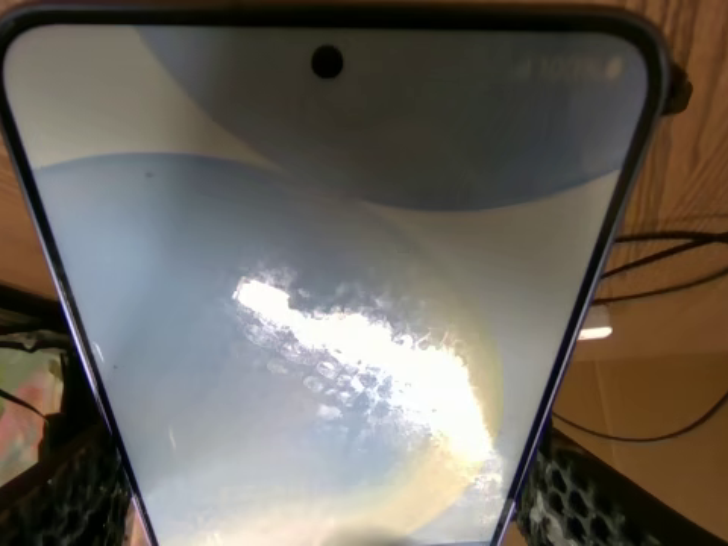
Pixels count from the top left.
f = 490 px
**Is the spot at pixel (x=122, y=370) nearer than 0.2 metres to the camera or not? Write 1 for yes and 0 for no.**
1

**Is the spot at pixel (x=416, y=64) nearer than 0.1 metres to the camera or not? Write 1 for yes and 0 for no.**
1

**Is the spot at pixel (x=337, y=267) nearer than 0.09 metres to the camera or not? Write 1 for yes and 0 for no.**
1

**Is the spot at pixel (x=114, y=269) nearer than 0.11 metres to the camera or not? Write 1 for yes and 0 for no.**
1

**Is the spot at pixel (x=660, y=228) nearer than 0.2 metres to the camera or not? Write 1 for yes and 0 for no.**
0

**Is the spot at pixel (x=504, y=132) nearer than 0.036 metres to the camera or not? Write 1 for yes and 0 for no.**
0

